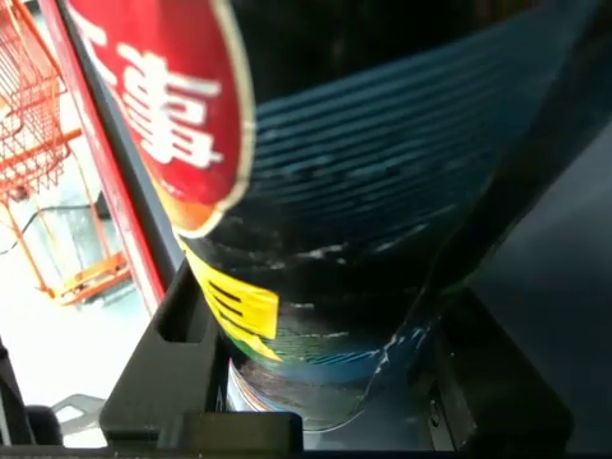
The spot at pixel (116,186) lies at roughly 26.2 centimetres from the camera.
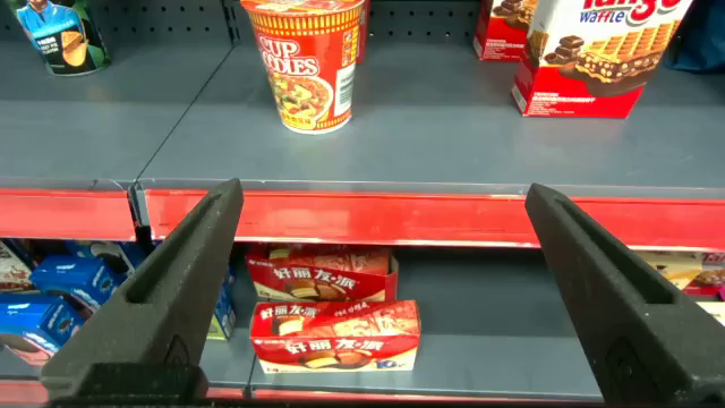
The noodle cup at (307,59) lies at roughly 28.4 centimetres from the camera.
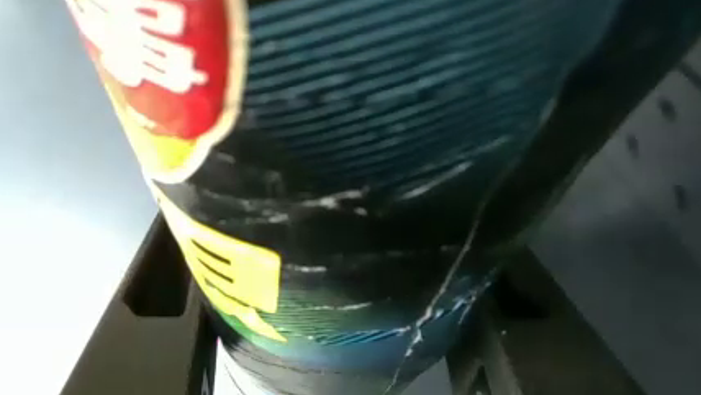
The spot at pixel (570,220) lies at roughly 24.8 centimetres from the camera.
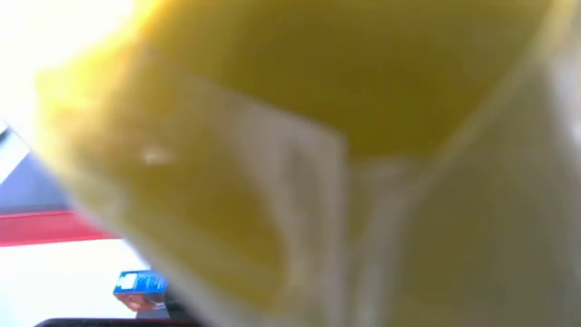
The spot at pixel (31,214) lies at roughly 35.7 centimetres from the camera.
